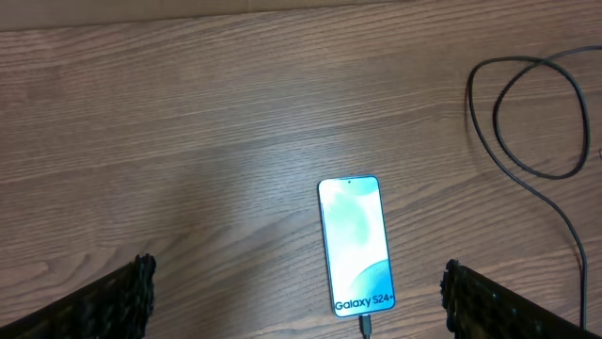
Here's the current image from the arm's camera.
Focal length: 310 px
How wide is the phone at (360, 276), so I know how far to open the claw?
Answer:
75 millimeters.
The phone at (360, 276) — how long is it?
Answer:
156 millimeters.
